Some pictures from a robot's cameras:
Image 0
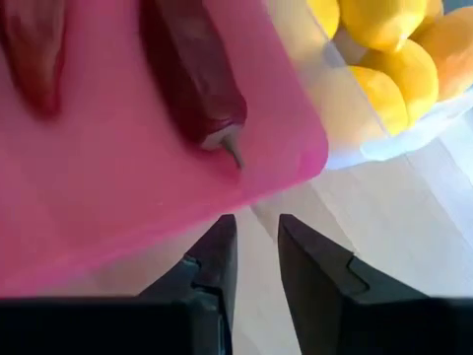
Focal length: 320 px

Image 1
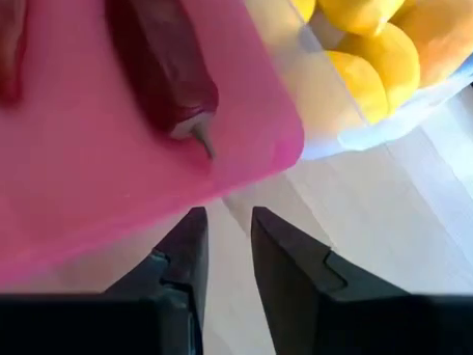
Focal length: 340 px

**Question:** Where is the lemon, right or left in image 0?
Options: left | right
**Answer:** right

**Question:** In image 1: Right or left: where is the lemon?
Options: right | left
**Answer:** right

